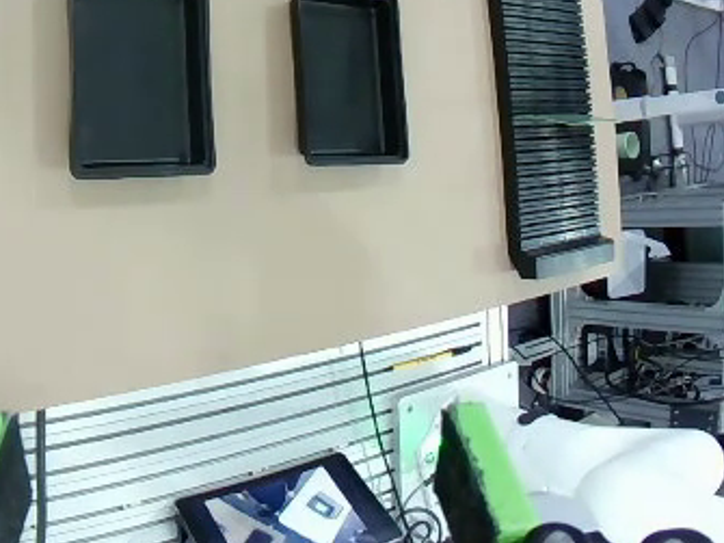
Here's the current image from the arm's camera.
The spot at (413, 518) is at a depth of 1097 millimetres.
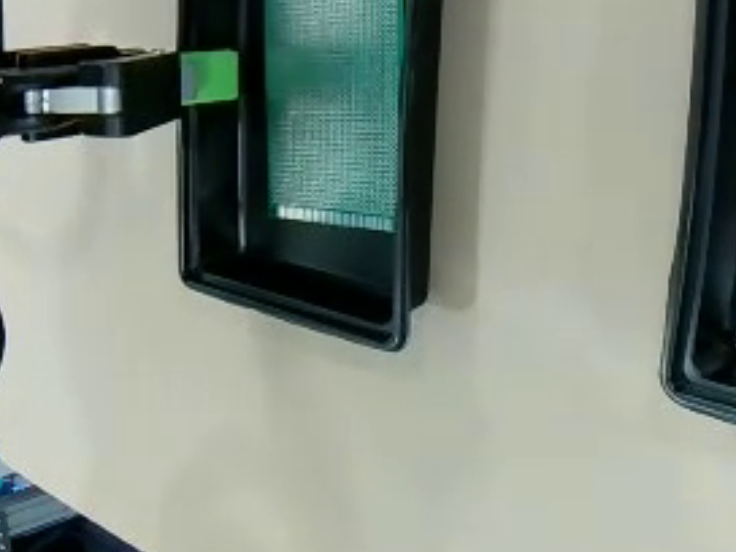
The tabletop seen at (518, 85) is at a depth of 335 millimetres.
